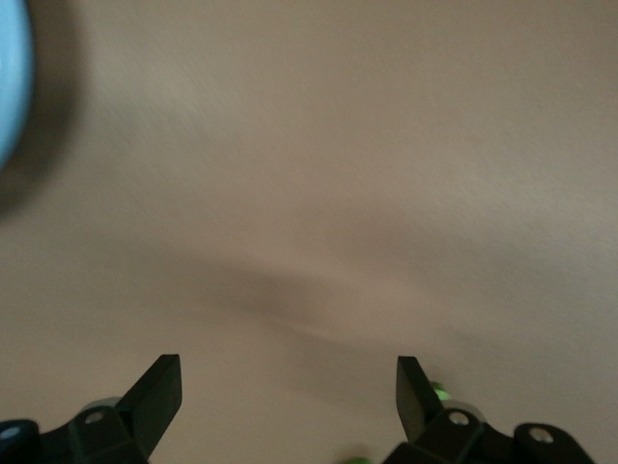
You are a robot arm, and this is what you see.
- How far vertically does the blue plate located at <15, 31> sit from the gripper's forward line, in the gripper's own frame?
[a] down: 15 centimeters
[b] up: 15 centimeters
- [b] up: 15 centimeters
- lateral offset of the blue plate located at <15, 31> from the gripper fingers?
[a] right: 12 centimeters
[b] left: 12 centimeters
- [b] left: 12 centimeters
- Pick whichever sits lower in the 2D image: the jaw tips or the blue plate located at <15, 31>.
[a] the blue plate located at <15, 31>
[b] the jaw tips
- [b] the jaw tips
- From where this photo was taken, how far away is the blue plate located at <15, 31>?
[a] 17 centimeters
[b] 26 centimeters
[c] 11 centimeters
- [a] 17 centimeters
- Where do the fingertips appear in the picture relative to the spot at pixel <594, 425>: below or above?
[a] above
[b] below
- [a] above
